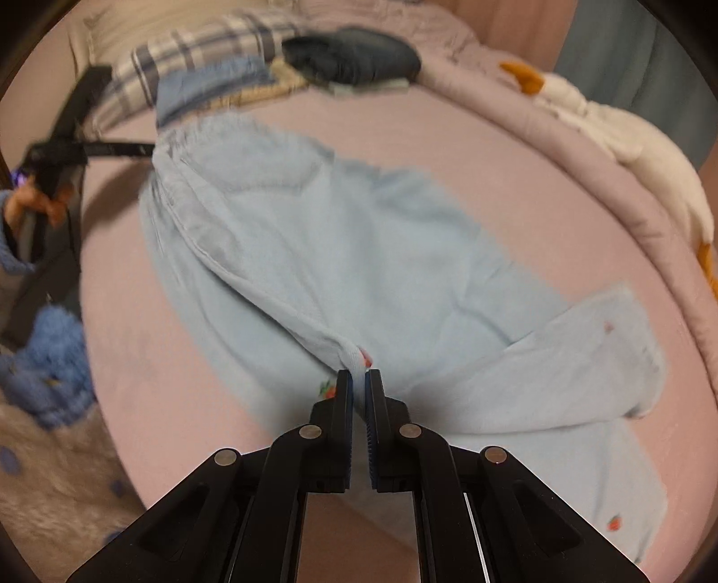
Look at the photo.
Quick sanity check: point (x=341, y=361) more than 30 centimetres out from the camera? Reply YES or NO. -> NO
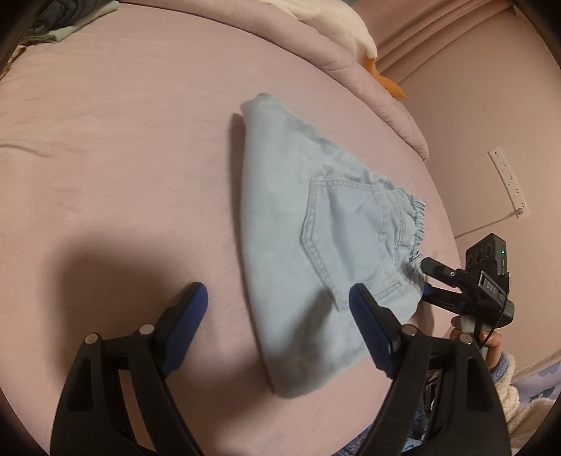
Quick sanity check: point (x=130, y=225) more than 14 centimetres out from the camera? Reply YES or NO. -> NO
